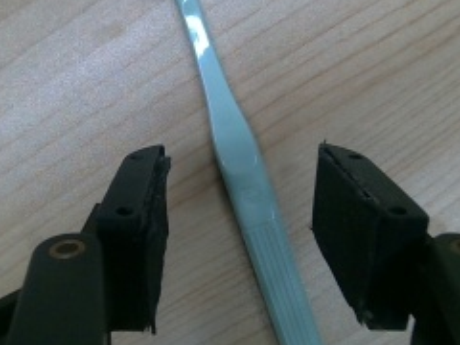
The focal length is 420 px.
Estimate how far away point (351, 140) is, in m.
0.127
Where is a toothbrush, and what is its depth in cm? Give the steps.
Pixel: (286, 322)
Edges: (217, 160), (257, 147)
Span in pixels = sqrt((257 - 217)^2 + (160 - 147)^2) = 42 px
True span ≈ 1.2 cm
Distance = focal length * true span / span in pixels = 420 * 1.2 / 42 = 12.0 cm
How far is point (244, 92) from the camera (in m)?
0.125
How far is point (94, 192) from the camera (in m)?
0.129
